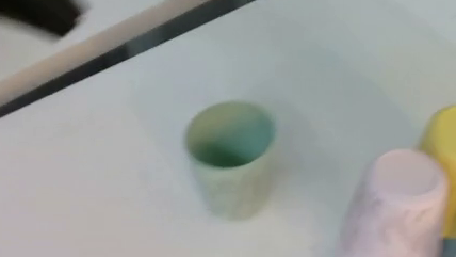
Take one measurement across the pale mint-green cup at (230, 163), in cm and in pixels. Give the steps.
Actual size: about 10.8 cm
Opposite edges: (230, 101), (230, 219)
Apparent size = 219 - 101 = 118 px
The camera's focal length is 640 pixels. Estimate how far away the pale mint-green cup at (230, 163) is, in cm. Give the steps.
Depth = focal length * actual size / apparent size = 640 * 10.8 / 118 = 58.6 cm
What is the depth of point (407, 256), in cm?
44.5
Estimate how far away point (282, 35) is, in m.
0.812
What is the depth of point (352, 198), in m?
0.624
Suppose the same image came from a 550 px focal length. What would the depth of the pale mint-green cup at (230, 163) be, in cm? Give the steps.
Depth = focal length * actual size / apparent size = 550 * 10.8 / 118 = 50.3 cm
